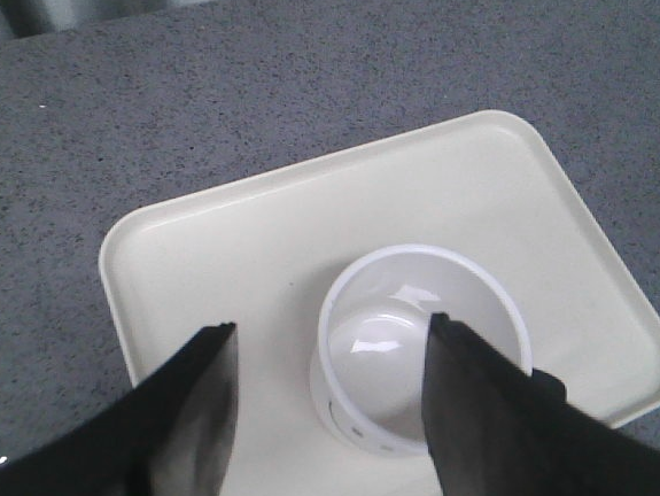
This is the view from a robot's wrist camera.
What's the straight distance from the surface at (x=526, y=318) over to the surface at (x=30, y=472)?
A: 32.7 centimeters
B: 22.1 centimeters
A
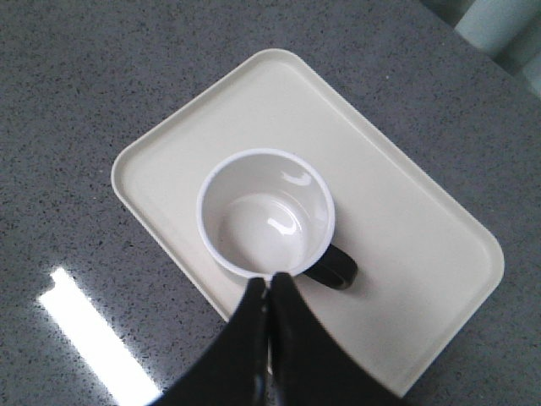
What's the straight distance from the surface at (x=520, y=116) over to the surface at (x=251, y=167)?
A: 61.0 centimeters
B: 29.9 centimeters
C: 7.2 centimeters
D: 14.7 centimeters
B
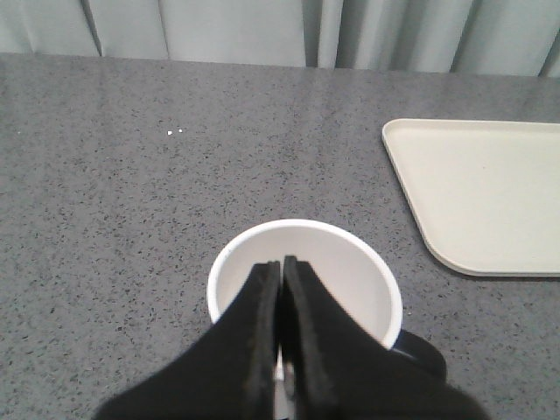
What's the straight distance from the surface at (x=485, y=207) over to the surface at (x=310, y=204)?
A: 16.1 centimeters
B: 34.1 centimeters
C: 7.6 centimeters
A
